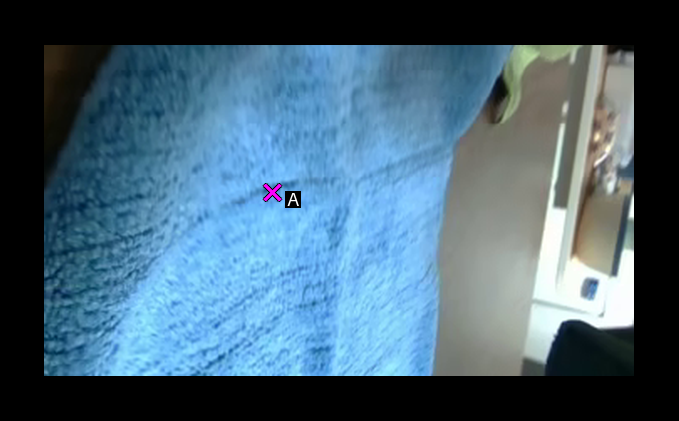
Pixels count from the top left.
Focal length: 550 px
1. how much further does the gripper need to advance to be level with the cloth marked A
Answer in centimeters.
7.5
